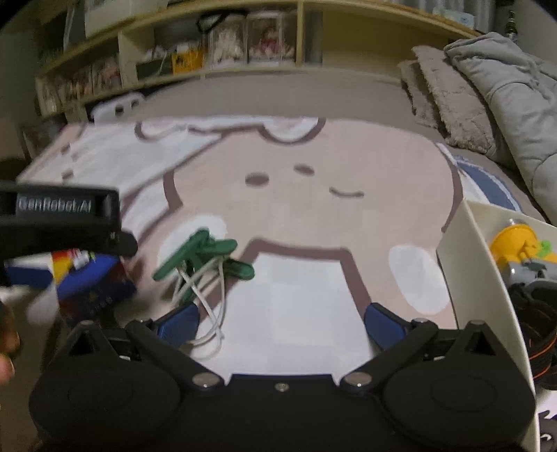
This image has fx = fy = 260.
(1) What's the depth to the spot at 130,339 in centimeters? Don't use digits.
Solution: seven centimetres
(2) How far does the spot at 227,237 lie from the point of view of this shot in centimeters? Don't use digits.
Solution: nineteen centimetres
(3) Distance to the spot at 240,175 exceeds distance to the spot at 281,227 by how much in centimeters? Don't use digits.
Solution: five centimetres
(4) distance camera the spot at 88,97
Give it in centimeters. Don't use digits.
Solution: eighty-two centimetres
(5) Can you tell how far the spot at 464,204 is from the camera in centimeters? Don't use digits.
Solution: fifteen centimetres
